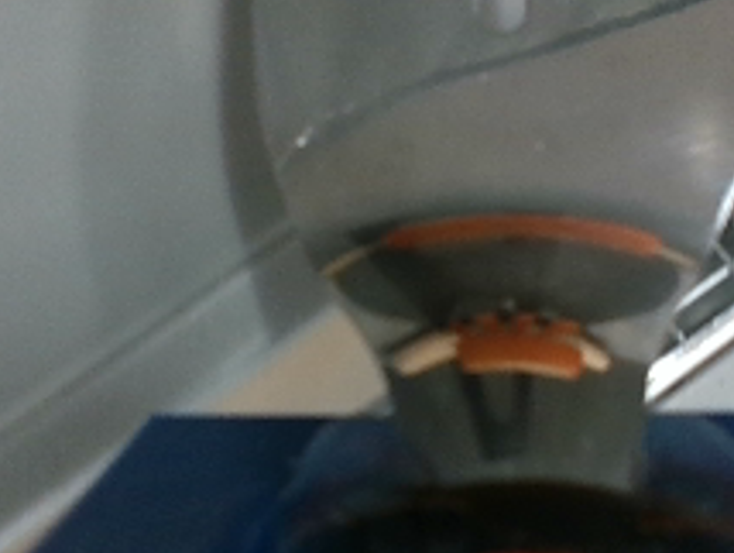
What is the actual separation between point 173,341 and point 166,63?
1.15 inches

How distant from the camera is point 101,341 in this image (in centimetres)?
10.7

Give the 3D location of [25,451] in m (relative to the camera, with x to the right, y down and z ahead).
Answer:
(-0.034, 0.017, 0.106)

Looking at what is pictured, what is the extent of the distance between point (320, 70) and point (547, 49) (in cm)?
2.1

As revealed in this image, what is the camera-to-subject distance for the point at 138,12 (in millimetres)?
113

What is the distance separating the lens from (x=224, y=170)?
0.359 ft

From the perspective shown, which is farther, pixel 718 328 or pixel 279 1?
pixel 718 328

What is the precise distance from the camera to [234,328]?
0.351ft

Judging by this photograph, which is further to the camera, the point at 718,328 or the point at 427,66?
the point at 718,328

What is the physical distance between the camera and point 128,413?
10.6 centimetres

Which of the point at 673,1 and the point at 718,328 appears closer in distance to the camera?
the point at 673,1

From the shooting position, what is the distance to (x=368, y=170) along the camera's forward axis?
0.096 meters

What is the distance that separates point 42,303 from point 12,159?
16 mm

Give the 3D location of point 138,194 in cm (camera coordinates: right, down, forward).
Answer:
(-2.3, -0.8, 10.9)

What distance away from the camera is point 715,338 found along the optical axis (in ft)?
0.879

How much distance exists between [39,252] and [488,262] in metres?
0.047

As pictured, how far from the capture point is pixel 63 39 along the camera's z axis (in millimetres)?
113

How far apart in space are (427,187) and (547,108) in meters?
0.013

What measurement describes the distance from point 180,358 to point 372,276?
0.023 metres

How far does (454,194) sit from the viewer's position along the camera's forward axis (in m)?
0.093

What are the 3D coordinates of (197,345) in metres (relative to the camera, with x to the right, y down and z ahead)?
(-0.017, 0.007, 0.107)
